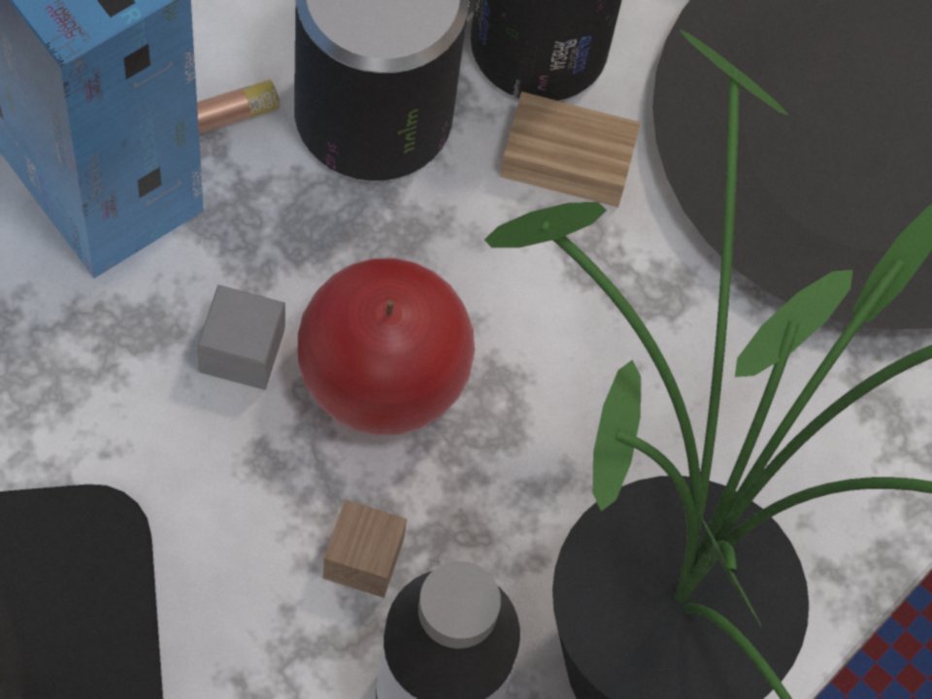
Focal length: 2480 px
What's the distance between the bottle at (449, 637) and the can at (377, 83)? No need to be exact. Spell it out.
twenty-six centimetres
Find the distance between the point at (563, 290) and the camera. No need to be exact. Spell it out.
one hundred twelve centimetres
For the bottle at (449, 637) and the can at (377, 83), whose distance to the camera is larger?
the can
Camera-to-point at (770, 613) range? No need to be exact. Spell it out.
ninety-seven centimetres
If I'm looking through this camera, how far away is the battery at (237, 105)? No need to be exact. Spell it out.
one hundred fourteen centimetres
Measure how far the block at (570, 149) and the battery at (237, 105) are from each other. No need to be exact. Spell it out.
fifteen centimetres
